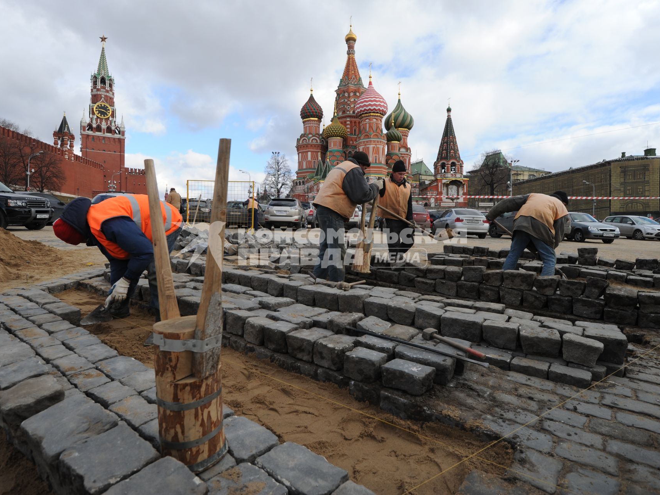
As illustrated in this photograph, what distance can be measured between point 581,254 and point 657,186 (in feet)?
162

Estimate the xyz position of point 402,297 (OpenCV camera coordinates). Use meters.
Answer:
(0.82, 0.56, 4.28)

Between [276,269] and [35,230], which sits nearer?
[276,269]

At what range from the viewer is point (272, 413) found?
2326 mm

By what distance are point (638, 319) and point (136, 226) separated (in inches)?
204

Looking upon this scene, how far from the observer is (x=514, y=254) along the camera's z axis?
5.28m

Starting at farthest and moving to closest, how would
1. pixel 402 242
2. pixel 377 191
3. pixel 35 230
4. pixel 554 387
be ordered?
pixel 35 230 → pixel 402 242 → pixel 377 191 → pixel 554 387

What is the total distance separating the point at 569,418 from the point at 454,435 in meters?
0.74

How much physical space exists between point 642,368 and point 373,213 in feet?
11.7

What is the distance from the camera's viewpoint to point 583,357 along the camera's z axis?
9.26 feet

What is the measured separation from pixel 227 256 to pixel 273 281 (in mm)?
3622

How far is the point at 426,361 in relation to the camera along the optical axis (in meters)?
2.57

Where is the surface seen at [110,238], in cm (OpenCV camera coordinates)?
(-204, -8, 340)

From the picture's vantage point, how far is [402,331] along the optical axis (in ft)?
10.4

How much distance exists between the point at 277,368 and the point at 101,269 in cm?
491

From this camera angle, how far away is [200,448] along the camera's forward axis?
1.49 m

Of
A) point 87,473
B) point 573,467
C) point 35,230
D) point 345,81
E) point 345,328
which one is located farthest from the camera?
point 345,81

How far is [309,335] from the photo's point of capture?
9.68 ft

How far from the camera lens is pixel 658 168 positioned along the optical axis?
43.7 meters

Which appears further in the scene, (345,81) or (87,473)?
(345,81)

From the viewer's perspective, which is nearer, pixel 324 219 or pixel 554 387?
pixel 554 387

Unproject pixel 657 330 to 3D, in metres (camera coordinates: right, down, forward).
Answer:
(3.35, 0.85, 3.95)

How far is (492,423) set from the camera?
2186 millimetres
